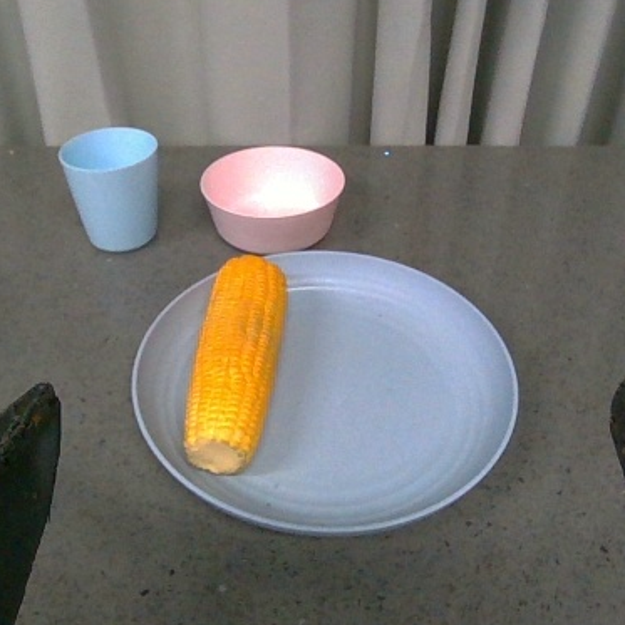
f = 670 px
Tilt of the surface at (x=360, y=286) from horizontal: 44°
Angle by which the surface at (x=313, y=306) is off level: 7°
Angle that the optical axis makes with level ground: 39°
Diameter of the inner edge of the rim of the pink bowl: 11 cm
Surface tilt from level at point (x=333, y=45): 87°
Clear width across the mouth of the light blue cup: 7 cm
